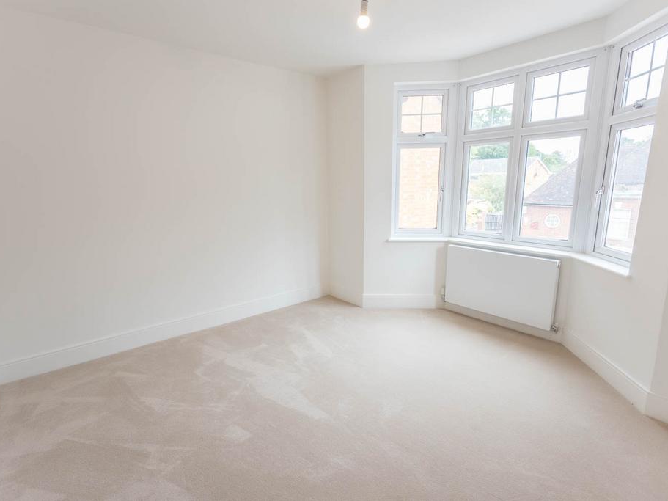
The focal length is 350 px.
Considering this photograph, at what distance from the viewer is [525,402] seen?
2.34 meters

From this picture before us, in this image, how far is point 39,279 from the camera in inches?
102

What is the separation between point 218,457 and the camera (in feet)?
6.09

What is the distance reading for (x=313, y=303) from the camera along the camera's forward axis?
167 inches

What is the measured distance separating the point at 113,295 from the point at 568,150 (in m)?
4.11

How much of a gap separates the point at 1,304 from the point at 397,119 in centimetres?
376

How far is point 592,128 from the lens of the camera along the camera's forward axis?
293cm

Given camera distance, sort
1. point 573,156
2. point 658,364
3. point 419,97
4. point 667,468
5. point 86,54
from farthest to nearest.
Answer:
point 419,97 → point 573,156 → point 86,54 → point 658,364 → point 667,468

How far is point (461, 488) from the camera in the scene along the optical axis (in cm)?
168

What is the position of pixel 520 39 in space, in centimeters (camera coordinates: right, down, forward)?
(164, -185, 311)

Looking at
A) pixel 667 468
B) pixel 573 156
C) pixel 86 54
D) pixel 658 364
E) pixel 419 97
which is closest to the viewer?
pixel 667 468

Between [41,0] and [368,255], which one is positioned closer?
[41,0]

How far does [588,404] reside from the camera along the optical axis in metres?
2.32

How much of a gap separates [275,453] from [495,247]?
8.98ft

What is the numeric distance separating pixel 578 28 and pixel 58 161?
4130 mm

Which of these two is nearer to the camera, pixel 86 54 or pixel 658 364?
pixel 658 364

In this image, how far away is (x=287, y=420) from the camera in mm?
2151

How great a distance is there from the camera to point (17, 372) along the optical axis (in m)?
2.57

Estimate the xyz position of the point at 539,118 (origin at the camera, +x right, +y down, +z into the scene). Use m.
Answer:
(1.89, -1.21, 3.26)

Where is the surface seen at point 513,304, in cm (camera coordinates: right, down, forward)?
(169, 51, 335)

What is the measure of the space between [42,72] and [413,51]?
2960mm

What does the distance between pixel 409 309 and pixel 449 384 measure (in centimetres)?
146
